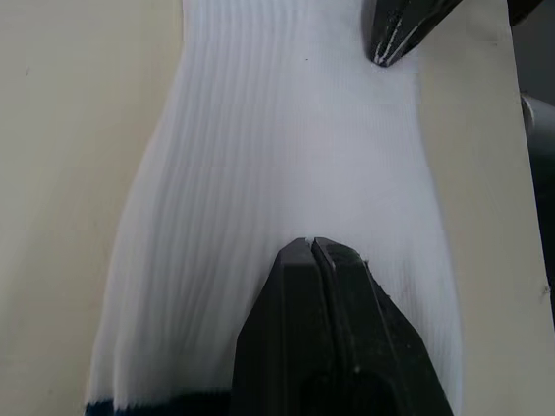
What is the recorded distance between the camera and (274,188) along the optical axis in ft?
0.328

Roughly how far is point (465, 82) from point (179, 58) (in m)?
0.103

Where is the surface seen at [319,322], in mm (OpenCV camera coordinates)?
(7, 19, 63)

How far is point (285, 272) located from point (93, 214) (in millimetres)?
50

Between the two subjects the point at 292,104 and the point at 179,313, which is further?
the point at 292,104

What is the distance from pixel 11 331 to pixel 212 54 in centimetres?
8.5

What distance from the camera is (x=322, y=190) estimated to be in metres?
0.103

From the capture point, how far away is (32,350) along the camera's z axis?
0.267 feet

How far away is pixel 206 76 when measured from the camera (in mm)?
107

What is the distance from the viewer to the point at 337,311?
2.47 inches

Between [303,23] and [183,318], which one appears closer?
[183,318]

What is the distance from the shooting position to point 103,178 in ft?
0.308

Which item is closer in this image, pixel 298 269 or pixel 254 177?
pixel 298 269

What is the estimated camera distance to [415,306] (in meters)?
0.093

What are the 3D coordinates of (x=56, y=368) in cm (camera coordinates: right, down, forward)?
(-4.6, 3.3, 7.9)

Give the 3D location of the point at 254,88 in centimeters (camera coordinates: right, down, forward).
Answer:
(-0.6, -3.3, 10.9)

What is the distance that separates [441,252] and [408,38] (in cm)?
6.3

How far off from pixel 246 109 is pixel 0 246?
69 mm

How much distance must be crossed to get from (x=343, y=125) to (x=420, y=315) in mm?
56

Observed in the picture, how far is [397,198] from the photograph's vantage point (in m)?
0.107

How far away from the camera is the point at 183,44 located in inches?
4.45
